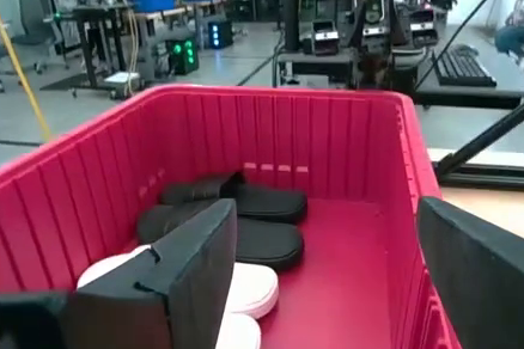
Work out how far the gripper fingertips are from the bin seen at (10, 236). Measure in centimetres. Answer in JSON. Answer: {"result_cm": 42.2}
